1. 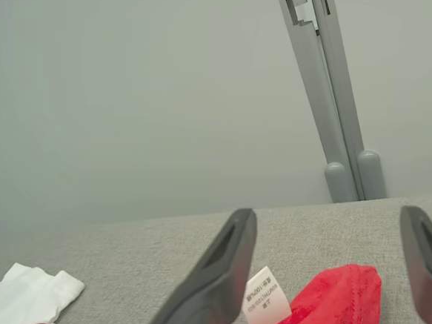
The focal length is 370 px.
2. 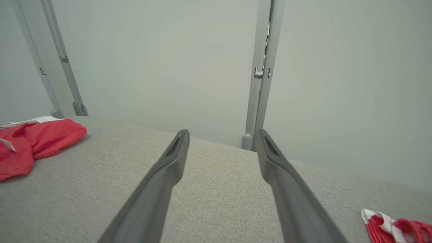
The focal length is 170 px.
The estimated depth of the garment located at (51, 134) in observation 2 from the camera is 333 millimeters.
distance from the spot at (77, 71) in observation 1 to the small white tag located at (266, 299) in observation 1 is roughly 612 millimeters
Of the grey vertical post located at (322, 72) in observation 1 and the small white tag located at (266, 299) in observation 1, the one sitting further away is the grey vertical post.
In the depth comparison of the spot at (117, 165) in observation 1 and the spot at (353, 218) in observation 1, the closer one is the spot at (353, 218) in observation 1.
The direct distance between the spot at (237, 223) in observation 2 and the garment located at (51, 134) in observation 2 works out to 404 millimeters.
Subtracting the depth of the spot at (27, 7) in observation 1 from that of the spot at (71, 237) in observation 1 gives -222 millimeters.
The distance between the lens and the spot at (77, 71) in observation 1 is 697 millimeters.
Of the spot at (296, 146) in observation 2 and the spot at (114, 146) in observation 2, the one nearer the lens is the spot at (114, 146) in observation 2.
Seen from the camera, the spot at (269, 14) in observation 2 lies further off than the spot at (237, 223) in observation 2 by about 272 millimeters.
